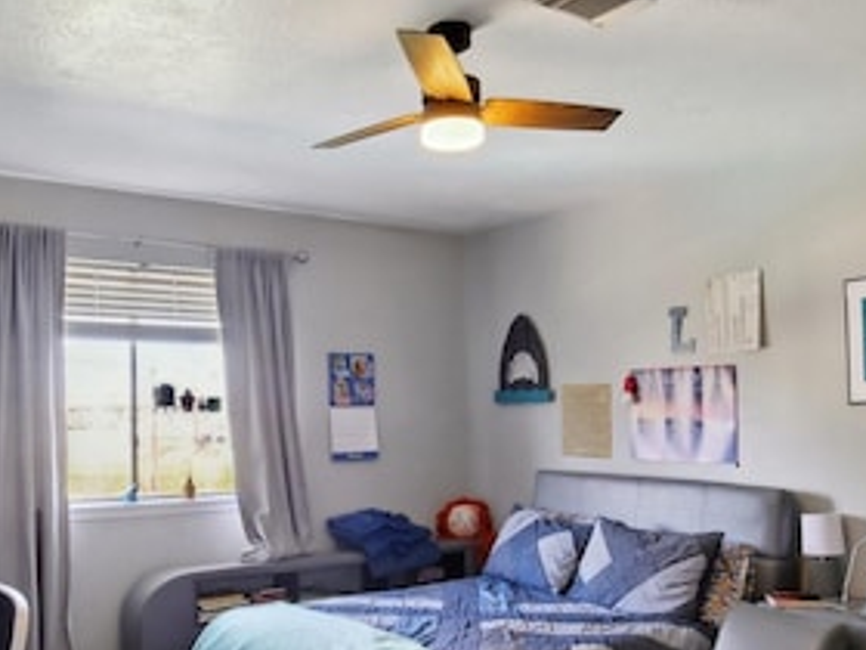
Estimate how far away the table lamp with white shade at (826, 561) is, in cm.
388.1
